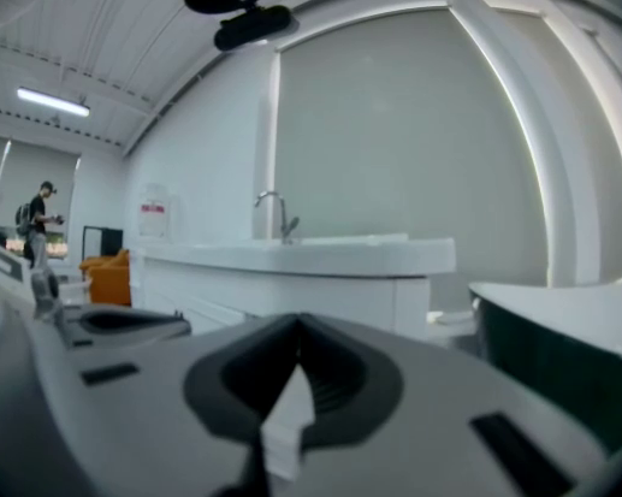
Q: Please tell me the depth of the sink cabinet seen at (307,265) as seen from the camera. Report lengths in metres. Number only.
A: 0.303
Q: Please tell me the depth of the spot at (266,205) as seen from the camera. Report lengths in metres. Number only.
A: 1.068
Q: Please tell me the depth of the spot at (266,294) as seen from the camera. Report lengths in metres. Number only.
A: 0.349
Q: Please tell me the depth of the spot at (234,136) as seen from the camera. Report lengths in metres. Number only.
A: 1.031
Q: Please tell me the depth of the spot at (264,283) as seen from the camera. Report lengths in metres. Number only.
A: 0.351
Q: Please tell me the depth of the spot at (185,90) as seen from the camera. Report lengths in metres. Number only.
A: 1.451
